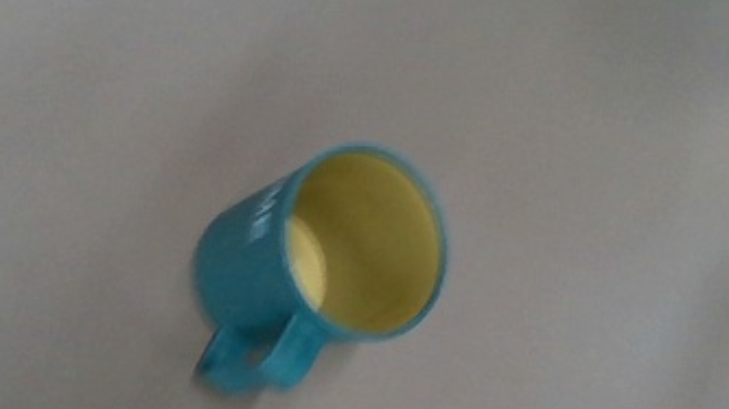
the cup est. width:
7 cm
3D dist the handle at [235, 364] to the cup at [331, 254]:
7 cm
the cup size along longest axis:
12 cm
